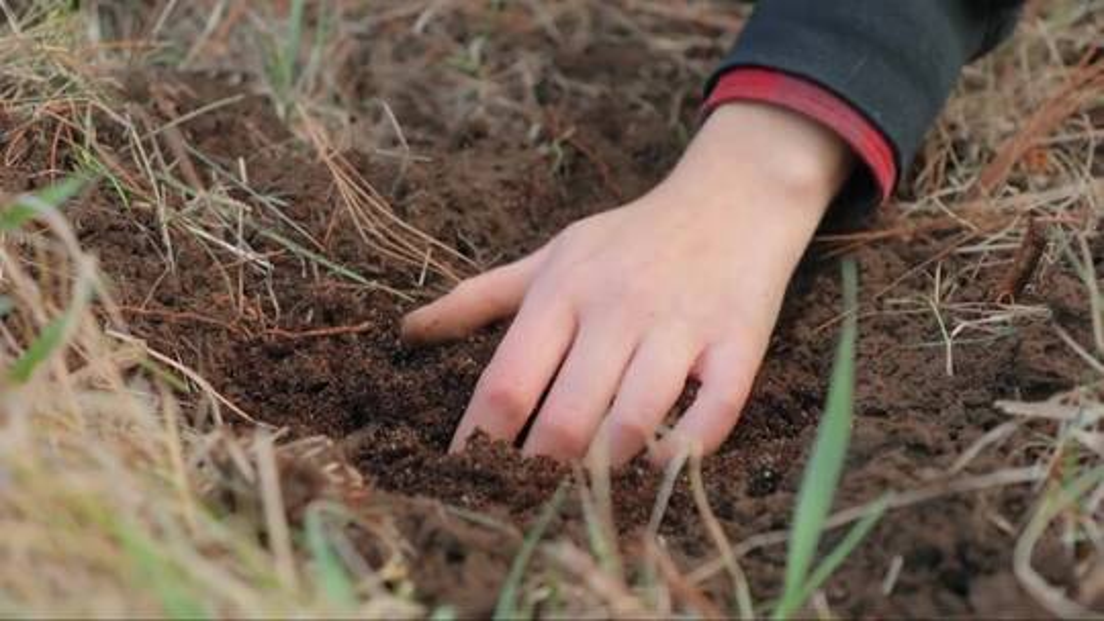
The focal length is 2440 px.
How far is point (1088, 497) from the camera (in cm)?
79.1
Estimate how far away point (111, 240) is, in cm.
95.9
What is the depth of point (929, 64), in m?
1.010
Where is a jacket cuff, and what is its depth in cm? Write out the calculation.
Position in the image: (814, 111)
Endpoints: (726, 72), (896, 164)
Size in the image = √((896 - 726)² + (164 - 72)²) = 193 px
Physical size ≈ 7.8 cm
Depth = focal length · physical size / size in the image = 2440 · 7.8 / 193 = 98.6 cm
